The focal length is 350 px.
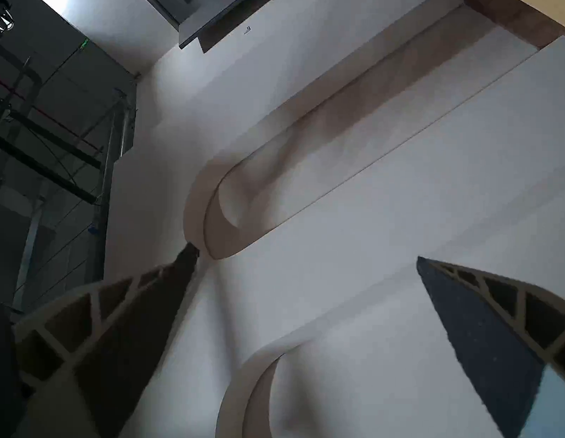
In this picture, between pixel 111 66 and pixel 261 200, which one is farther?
pixel 111 66

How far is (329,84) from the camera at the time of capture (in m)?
2.049

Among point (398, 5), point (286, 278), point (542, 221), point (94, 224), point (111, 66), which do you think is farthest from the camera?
point (111, 66)

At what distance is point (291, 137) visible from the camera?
2.200 m

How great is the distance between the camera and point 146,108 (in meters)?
3.718

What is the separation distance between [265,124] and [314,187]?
1.871 feet

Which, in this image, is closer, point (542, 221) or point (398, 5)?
point (542, 221)

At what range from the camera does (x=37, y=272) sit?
388.0 centimetres

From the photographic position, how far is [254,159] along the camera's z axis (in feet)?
7.617

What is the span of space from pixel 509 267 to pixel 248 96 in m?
1.897

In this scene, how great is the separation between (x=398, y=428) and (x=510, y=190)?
97.3 cm

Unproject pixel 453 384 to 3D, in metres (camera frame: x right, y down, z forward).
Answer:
(0.612, 0.618, 1.198)

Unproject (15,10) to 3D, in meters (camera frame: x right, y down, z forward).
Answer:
(-3.802, -2.777, 4.003)

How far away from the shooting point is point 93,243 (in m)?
2.719

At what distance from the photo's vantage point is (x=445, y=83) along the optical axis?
5.549 ft

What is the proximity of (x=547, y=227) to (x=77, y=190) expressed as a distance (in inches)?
108.24

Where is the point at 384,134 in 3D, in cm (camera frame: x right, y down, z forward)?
(55.3, -44.9, 179.4)

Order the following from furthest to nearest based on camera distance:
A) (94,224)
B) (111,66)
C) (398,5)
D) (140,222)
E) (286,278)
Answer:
1. (111,66)
2. (94,224)
3. (140,222)
4. (398,5)
5. (286,278)

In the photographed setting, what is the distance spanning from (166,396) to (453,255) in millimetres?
1475

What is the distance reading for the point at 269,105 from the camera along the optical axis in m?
2.149

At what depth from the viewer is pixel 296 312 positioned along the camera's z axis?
1.471 m

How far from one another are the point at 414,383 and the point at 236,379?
74.4cm

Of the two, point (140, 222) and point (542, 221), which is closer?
point (542, 221)
